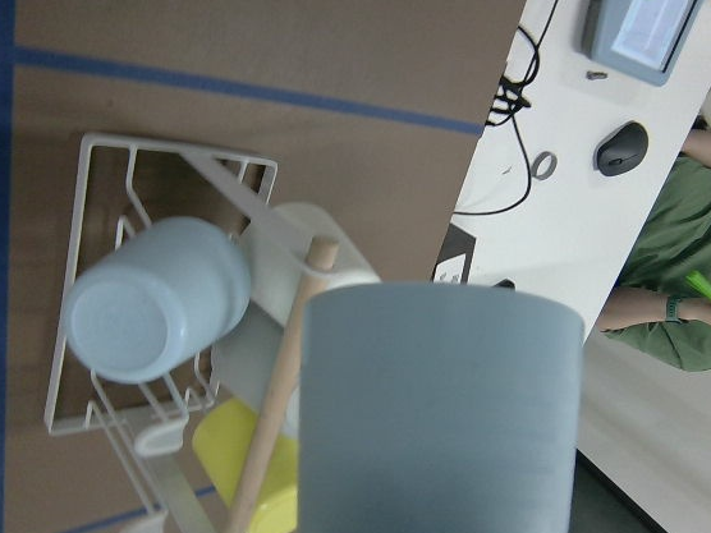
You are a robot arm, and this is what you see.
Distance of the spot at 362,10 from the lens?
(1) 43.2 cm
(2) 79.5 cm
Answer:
1
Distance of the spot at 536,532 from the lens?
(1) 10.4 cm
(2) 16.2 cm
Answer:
1
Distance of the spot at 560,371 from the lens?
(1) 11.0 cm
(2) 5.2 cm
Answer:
1
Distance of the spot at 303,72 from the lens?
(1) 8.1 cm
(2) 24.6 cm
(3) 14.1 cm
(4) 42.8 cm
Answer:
4
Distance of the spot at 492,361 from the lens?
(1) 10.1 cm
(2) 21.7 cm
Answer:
1
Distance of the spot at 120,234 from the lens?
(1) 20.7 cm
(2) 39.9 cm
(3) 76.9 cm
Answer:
2
